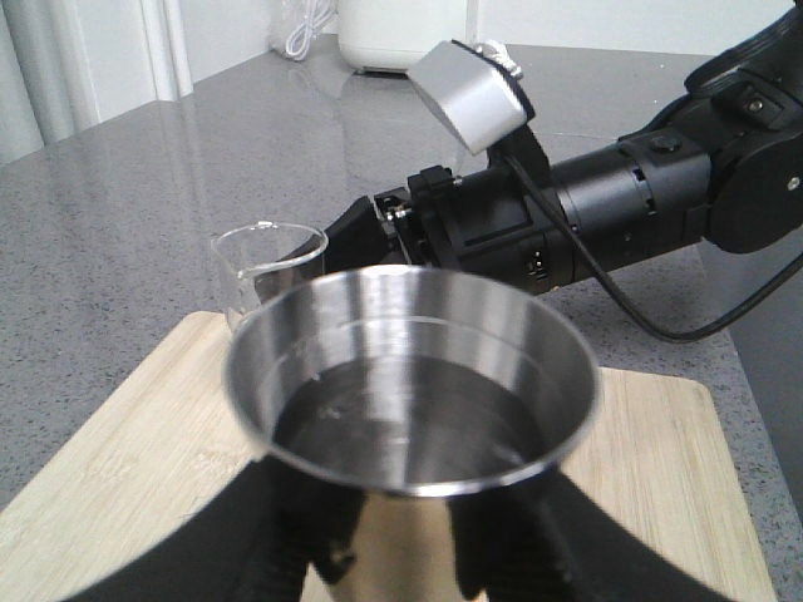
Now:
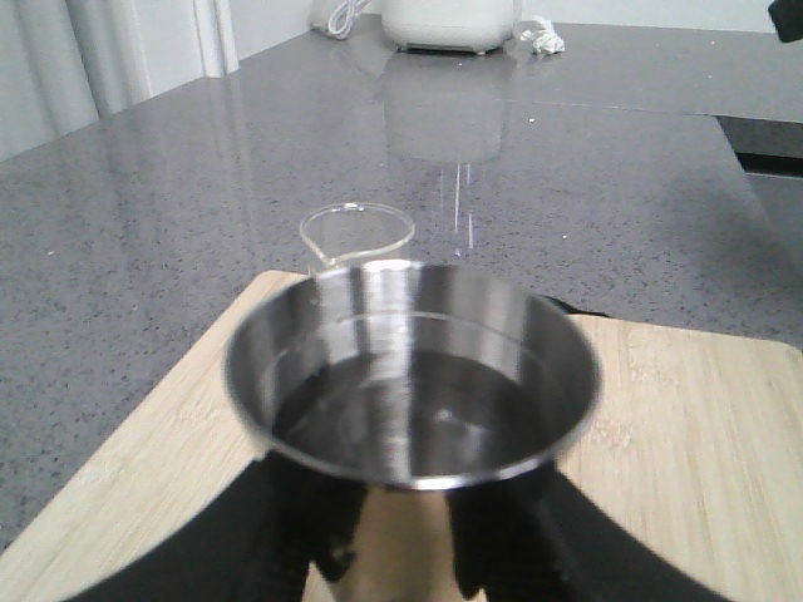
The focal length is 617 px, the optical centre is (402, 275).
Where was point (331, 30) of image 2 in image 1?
[289, 52]
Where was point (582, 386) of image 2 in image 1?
on the gripper
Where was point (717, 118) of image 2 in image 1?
hidden
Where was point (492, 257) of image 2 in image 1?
hidden
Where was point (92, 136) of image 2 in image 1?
[33, 166]
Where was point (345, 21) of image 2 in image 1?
[303, 43]
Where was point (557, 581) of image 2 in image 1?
on the gripper
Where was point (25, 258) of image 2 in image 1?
out of view
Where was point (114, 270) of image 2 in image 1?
[43, 311]
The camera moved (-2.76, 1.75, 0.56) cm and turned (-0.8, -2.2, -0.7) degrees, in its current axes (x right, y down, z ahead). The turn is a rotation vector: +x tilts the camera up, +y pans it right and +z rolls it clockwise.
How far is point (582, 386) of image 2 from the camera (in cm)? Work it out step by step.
In image 1: it moves with the camera, so can't triangulate
Estimated depth ≈ 9.3 cm
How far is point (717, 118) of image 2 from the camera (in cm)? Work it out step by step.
In image 1: hidden, so can't triangulate
Estimated depth ≈ 69.0 cm
